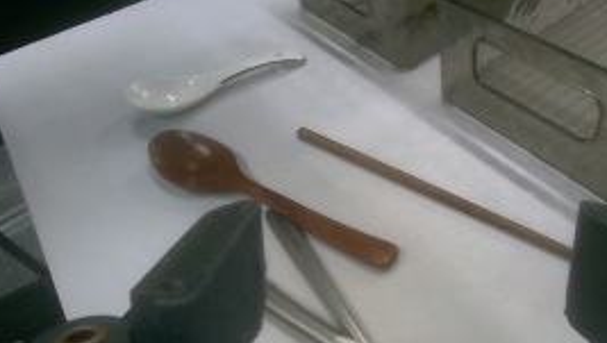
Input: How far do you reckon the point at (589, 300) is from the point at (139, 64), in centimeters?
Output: 42
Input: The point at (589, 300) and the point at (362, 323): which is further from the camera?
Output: point at (362, 323)
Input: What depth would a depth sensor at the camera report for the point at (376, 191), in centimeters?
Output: 29
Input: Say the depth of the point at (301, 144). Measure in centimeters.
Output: 33
